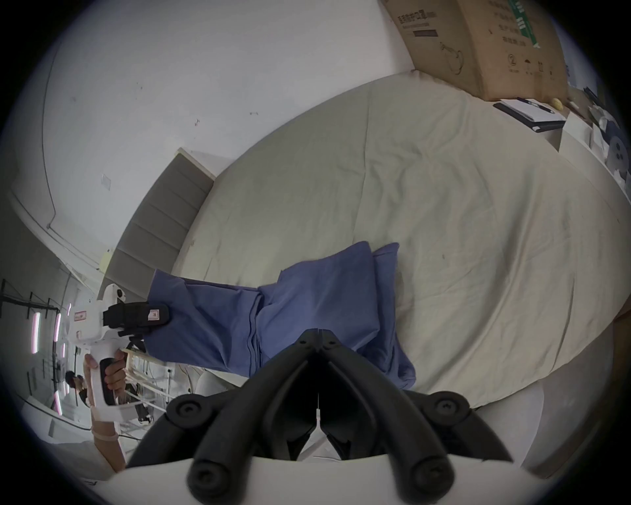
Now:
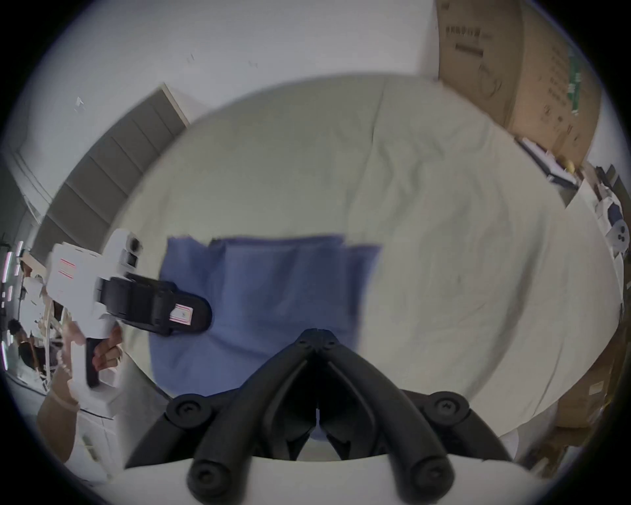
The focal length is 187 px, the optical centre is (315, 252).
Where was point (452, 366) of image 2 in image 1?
[448, 325]
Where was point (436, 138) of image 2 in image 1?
[416, 141]
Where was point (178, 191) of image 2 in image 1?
[228, 239]
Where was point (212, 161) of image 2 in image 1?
[249, 211]
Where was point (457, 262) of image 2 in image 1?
[441, 244]
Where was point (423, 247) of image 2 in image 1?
[411, 240]
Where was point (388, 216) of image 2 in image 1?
[382, 224]
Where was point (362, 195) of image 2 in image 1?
[362, 213]
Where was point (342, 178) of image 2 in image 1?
[347, 203]
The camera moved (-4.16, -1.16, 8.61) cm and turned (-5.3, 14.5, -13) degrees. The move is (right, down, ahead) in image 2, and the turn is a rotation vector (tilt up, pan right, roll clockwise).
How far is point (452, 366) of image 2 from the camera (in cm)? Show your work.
Match in image 1: (448, 325)
Lens distortion: too large to triangulate
Depth by eye ~ 11.9 cm
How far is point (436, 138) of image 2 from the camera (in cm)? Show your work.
Match in image 1: (416, 141)
Lens distortion: too large to triangulate
Depth by eye ~ 25.6 cm
